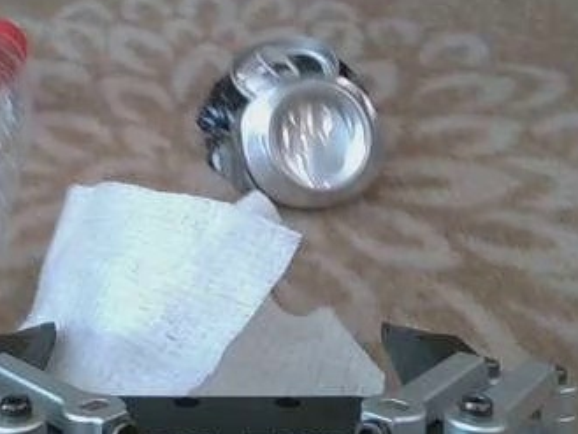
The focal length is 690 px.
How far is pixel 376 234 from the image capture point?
304 mm

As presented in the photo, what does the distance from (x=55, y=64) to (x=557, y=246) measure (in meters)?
0.28

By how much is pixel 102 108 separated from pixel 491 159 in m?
0.20

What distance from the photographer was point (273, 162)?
29.4cm

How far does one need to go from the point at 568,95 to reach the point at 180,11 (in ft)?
0.80

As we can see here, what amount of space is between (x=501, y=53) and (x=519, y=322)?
0.22 meters

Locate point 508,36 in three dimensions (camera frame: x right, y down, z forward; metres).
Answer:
(0.139, -0.117, 0.458)

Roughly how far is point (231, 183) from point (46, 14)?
21.3 cm

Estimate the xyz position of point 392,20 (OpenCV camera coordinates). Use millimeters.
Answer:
(68, -132, 466)

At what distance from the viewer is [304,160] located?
0.30 m

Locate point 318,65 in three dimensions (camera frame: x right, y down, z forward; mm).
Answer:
(14, -72, 328)

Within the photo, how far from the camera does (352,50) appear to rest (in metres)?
0.43

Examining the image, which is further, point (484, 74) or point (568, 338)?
point (484, 74)

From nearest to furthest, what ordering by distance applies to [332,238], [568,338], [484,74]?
[568,338]
[332,238]
[484,74]

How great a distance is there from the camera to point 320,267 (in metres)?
0.29

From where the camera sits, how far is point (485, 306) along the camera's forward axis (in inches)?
11.00

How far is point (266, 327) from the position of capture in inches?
10.18

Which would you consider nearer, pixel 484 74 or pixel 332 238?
pixel 332 238

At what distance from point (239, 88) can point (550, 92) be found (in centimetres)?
19.1

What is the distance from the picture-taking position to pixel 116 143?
336mm

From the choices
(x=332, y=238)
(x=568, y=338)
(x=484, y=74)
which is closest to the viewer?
(x=568, y=338)

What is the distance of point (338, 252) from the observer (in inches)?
11.57
